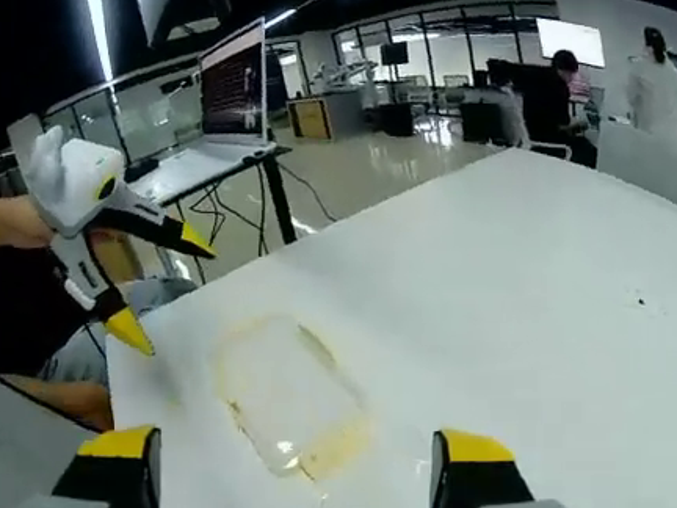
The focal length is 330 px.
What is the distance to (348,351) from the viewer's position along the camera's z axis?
330 mm

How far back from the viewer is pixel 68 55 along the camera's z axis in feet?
8.879

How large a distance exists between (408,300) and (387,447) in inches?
7.53

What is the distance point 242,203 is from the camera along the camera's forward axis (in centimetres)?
288.3

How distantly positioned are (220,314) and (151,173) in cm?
42.8

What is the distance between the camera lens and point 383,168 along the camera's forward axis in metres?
3.182

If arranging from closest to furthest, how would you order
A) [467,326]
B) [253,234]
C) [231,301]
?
[467,326] → [231,301] → [253,234]

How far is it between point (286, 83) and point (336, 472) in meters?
5.995

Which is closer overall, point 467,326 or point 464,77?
point 467,326

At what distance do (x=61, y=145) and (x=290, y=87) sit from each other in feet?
19.287

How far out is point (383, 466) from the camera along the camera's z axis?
0.217m

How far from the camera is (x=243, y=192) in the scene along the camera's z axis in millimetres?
3150

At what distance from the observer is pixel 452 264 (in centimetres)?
44.1

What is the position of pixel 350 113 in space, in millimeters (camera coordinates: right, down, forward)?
(217, -2042, 4505)

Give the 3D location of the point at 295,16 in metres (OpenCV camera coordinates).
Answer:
(-0.576, -4.129, 4.590)

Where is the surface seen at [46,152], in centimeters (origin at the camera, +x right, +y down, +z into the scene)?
(-21.0, -8.1, 16.2)

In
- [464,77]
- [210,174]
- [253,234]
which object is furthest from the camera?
[464,77]

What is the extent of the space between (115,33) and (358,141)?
3.805m

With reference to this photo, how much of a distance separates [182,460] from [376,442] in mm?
173

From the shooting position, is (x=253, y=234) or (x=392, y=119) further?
(x=392, y=119)

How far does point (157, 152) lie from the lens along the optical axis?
4.676m

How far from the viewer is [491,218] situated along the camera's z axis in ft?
1.782
